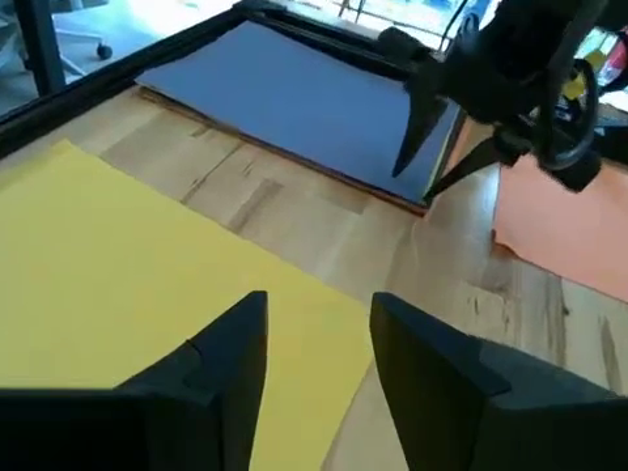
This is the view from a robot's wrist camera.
| the surface at column 192, row 289 distance from lens | 273 mm |
| measured distance the surface at column 192, row 289 to the surface at column 344, row 448 | 133 mm |
| line length the surface at column 313, row 37 to the surface at column 5, row 75 | 1849 mm |
| farther item, the surface at column 344, row 448 vs the surface at column 313, row 37 | the surface at column 313, row 37 |
